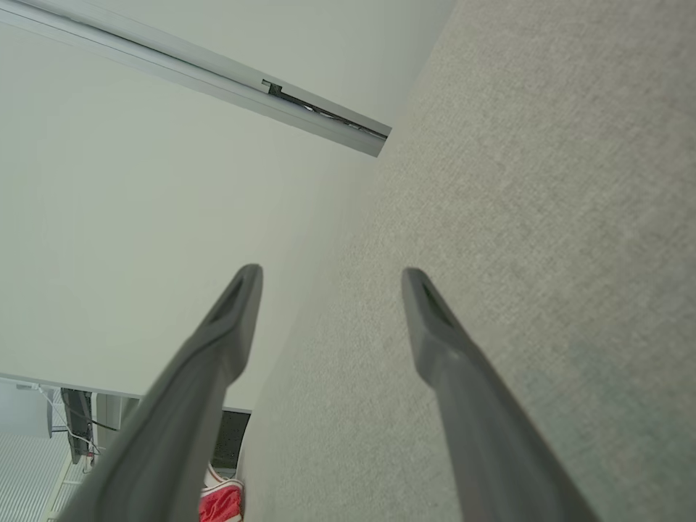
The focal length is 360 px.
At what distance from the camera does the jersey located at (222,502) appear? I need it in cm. 49.0 cm
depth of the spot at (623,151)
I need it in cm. 13.1 cm
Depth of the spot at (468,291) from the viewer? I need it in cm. 18.6 cm
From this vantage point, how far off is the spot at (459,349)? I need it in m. 0.078 m
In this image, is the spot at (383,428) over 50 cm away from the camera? No
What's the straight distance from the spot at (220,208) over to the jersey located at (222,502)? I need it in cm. 52.7 cm
